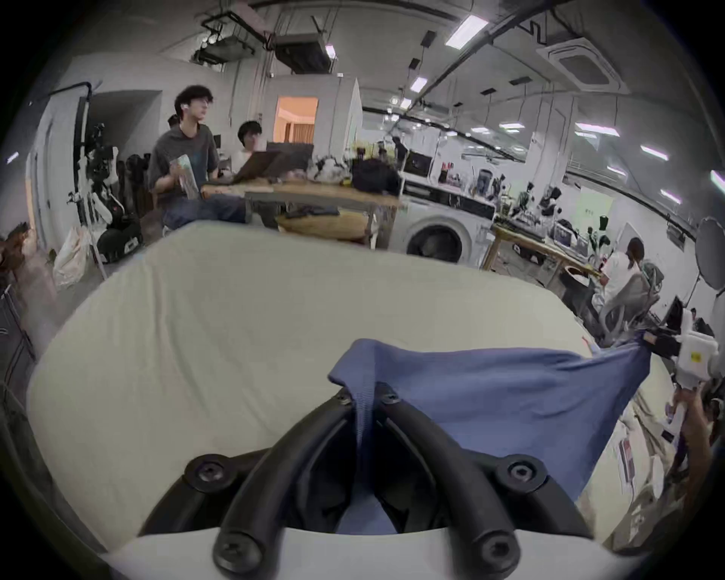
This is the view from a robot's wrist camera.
Give me the depth of point (x=228, y=224).
approx. 0.871 m
Give me the depth of point (x=463, y=321).
approx. 0.577 m
Give the depth of point (x=369, y=414) relative to the camera.
approx. 0.090 m
What's the front-to-back distance from point (x=201, y=397) to point (x=264, y=247), relative to the camera?
approx. 0.468 m
Can you tell how far point (x=189, y=312) is from the camera?
approx. 0.404 m
Work out how far point (x=310, y=230) is from the camera's viewpoint.
approx. 1.314 m
Measure how far point (x=189, y=312) and point (x=201, y=397) are from each other.
approx. 0.235 m
